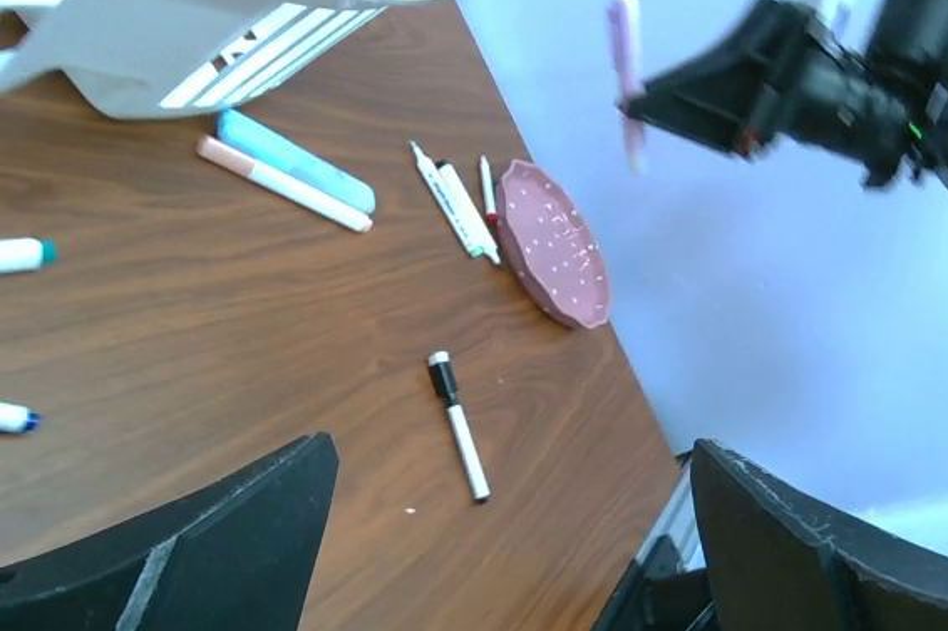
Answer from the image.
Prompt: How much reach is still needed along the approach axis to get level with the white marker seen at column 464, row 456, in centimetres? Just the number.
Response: 16.7

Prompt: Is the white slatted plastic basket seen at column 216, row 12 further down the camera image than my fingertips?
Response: no

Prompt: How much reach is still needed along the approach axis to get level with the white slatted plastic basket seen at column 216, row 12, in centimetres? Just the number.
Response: 20.5

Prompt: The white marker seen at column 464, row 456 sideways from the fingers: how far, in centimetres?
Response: 4.8 to the left

